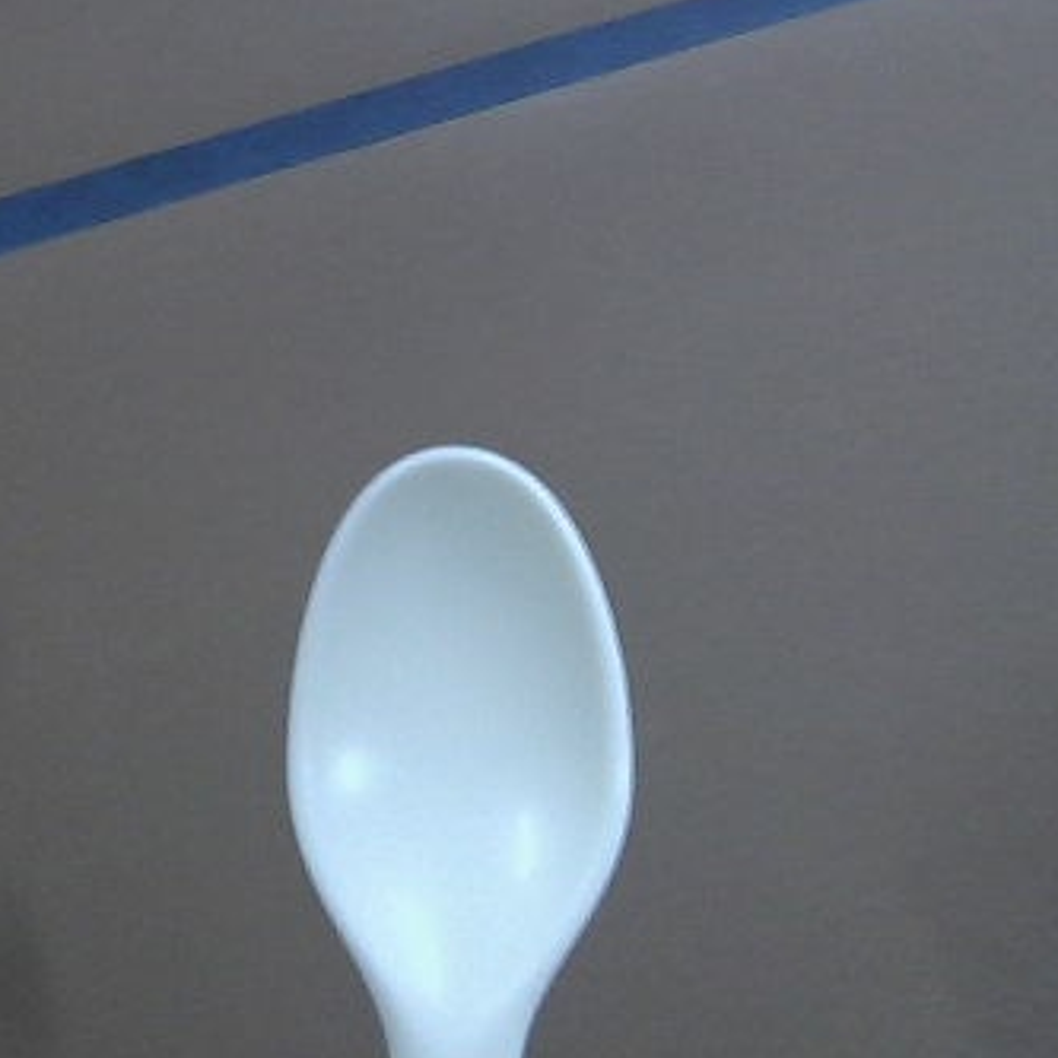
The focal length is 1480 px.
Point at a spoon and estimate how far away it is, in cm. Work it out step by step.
Position in the image: (462, 764)
Edges: (300, 845), (621, 845)
Apparent size = 621 - 300 = 321 px
Real size ~ 3.4 cm
Depth = focal length * real size / apparent size = 1480 * 3.4 / 321 = 15.7 cm
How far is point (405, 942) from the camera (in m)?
0.152
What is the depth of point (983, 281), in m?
0.307
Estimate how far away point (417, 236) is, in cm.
29.5
